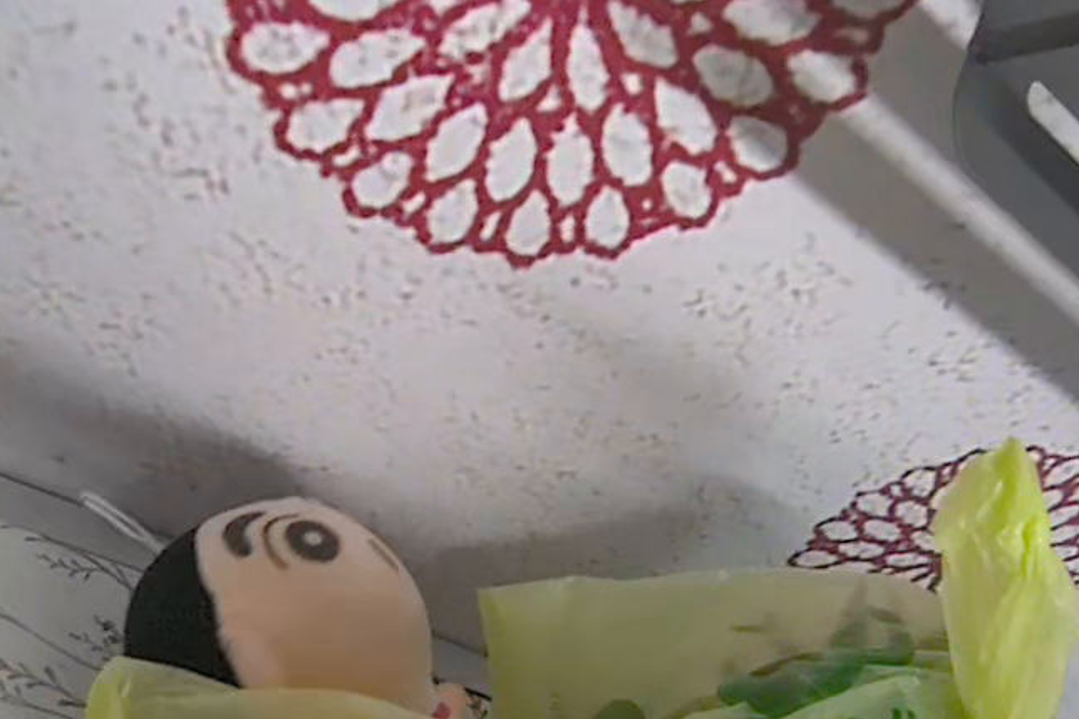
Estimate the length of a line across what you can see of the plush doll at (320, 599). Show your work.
Physical span ≈ 10.2 cm
Edges: (141, 573), (428, 616)
Apparent span = √((428 - 141)² + (616 - 573)²) = 290 px
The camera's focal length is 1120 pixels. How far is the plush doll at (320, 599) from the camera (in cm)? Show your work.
Depth = focal length · physical span / apparent span = 1120 · 10.2 / 290 = 39.4 cm
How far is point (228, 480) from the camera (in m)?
0.434
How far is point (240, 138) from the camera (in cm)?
32.0
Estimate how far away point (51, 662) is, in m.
0.420
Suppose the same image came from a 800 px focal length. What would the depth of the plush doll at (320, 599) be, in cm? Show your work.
Depth = focal length · physical span / apparent span = 800 · 10.2 / 290 = 28.1 cm
